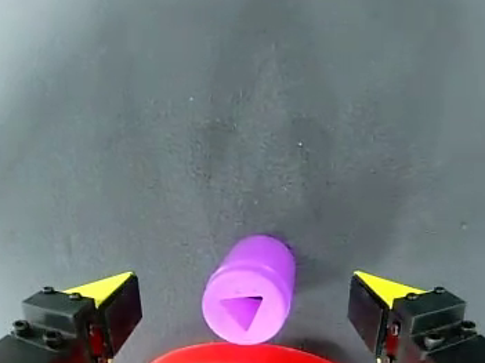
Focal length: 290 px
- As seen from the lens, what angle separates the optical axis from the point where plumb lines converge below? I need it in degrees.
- 11 deg
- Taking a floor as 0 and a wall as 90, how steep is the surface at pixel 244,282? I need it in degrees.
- 3 deg
